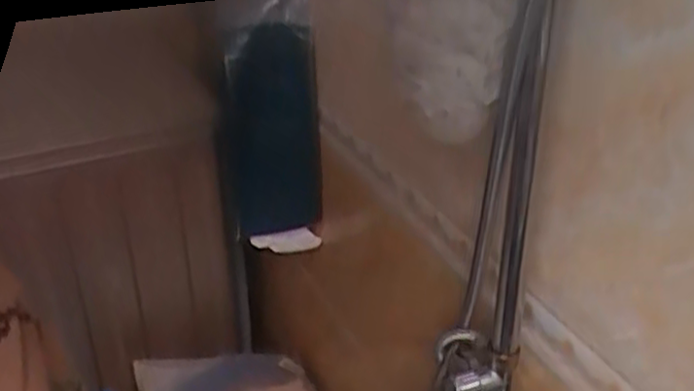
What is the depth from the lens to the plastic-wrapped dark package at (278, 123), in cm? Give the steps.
Edge pixels: (267, 23), (280, 253)
Actual size across the line of sight: about 36.7 cm
Size in the image = sqrt((280 - 267)^2 + (253 - 23)^2) = 230 px
Focal length: about 730 px
Depth = focal length * actual size / size in the image = 730 * 36.7 / 230 = 116.5 cm
